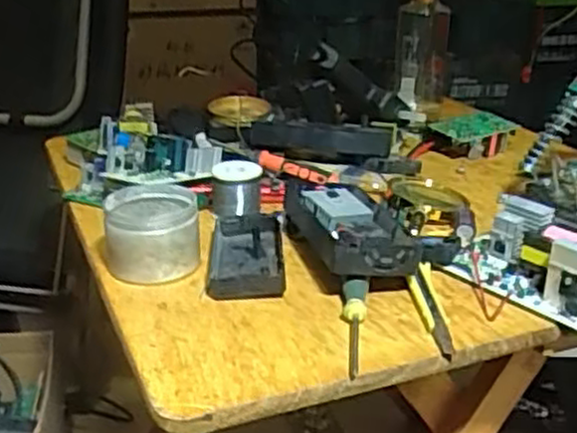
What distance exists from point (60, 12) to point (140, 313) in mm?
707

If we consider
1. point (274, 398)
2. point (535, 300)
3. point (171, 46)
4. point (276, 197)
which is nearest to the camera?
point (274, 398)

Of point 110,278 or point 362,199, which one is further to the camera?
point 362,199

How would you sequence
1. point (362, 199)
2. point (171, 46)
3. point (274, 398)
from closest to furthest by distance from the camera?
point (274, 398) → point (362, 199) → point (171, 46)

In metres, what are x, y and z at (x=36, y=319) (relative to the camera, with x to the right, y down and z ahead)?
(-0.453, 0.183, 1.351)

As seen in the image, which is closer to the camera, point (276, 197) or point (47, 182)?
point (276, 197)

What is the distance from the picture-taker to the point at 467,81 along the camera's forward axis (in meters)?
1.747

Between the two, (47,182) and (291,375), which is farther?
(47,182)

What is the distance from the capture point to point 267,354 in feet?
1.813

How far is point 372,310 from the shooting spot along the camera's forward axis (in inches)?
24.21

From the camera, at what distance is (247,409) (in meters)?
0.503

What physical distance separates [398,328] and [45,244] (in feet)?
2.573

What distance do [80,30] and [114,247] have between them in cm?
61.1

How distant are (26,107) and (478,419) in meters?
0.825

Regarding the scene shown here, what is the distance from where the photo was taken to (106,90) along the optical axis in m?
1.167

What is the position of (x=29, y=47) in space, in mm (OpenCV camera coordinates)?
(-408, -266, 1164)

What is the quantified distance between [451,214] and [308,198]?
0.486 ft

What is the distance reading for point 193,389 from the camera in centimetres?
51.4

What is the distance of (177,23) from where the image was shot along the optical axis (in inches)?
58.93

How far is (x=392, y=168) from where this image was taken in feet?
2.801

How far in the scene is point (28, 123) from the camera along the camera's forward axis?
1168 millimetres

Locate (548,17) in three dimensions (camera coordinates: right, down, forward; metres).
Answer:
(0.600, -0.459, 1.702)

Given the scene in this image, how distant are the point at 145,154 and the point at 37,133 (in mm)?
454
